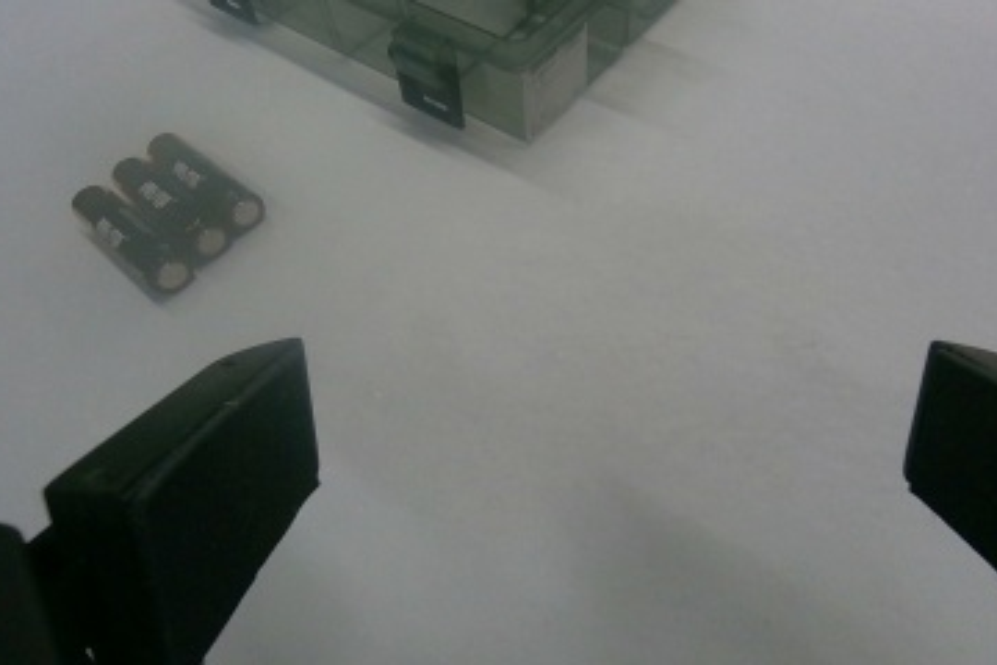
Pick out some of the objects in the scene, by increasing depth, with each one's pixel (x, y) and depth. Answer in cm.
- clear plastic storage box: [508, 65]; 18.4 cm
- black battery: [112, 220]; 19.2 cm
- black battery: [220, 195]; 19.6 cm
- black battery: [156, 192]; 19.6 cm

